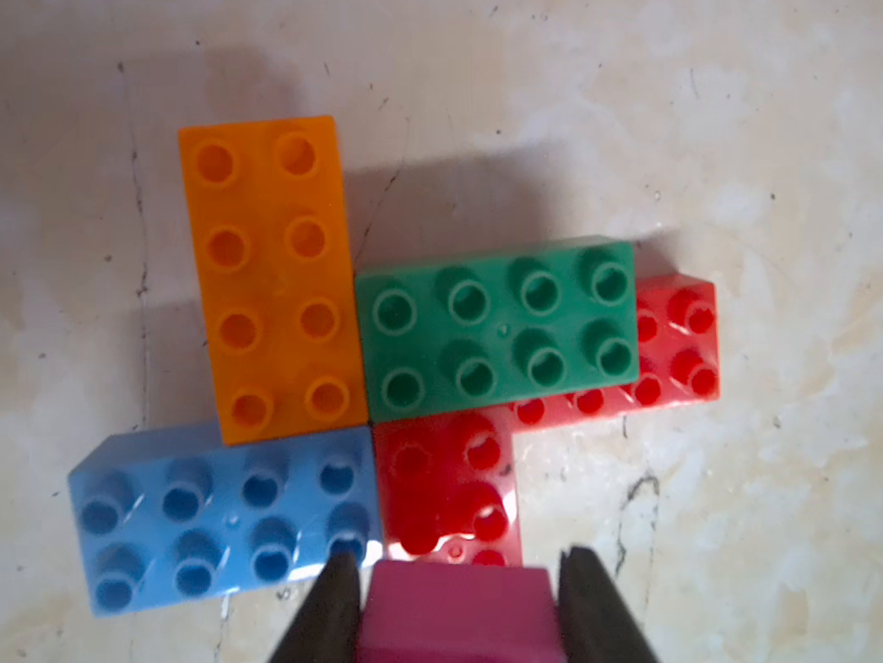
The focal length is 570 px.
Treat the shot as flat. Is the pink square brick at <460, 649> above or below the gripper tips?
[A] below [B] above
A
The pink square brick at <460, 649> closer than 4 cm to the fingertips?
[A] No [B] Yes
B
